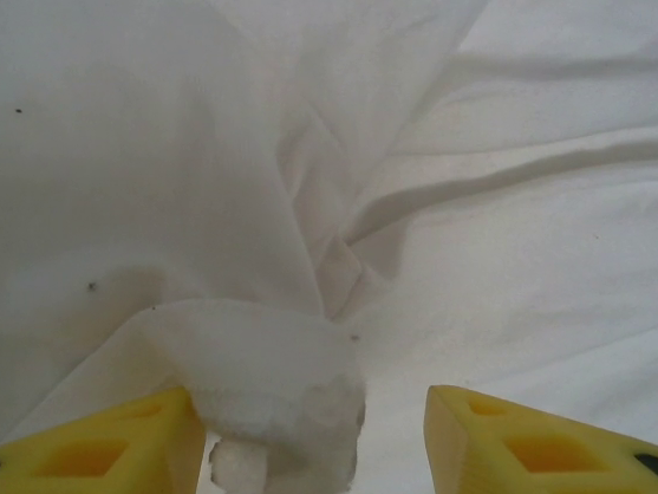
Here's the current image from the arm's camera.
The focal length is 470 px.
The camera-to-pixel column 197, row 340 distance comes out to 8.9 centimetres.
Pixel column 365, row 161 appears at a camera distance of 11.2 centimetres.
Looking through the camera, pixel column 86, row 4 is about 8.5 centimetres away.
